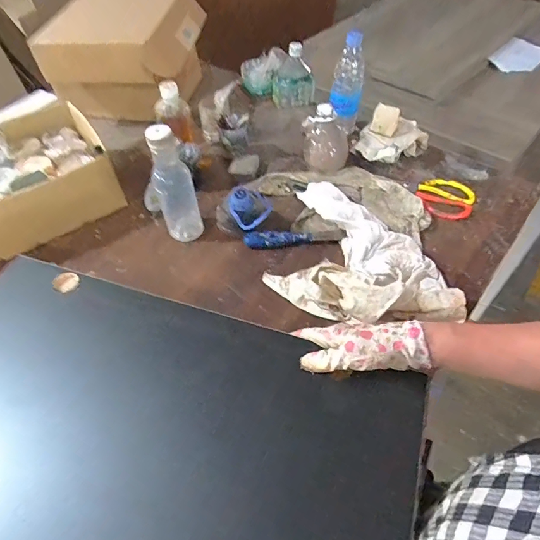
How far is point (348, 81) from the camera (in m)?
0.804
